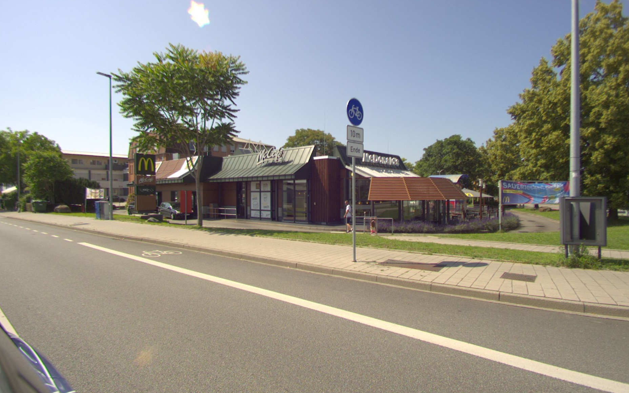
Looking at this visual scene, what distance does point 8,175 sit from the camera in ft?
152

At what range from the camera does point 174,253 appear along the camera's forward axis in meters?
9.87

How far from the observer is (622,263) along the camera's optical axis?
649 centimetres

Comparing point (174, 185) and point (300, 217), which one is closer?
point (300, 217)

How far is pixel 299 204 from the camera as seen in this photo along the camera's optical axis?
78.7ft

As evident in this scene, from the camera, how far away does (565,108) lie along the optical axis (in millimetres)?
17812

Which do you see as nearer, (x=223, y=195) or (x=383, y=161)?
(x=383, y=161)

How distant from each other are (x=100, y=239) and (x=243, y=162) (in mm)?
15828

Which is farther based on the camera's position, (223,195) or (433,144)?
(433,144)

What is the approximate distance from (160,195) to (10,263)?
1116 inches

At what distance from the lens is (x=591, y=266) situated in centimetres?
646

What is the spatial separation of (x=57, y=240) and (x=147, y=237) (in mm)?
3533

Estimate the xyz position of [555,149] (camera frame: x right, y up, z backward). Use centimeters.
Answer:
(1481, 279, -2101)

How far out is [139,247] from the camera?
11131 millimetres

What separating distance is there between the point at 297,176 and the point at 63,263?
1546 cm

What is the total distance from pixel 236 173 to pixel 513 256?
22.5m

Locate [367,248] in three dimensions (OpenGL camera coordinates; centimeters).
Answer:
(141, -135, -912)

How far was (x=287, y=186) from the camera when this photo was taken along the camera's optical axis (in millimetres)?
25291

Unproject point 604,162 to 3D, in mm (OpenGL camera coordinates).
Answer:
(14660, 1673, -17343)

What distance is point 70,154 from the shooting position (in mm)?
72145

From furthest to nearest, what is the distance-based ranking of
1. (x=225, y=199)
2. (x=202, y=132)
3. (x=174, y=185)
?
(x=174, y=185) > (x=225, y=199) > (x=202, y=132)

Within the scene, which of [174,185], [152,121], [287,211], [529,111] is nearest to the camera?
[152,121]

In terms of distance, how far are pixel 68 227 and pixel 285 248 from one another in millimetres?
15365
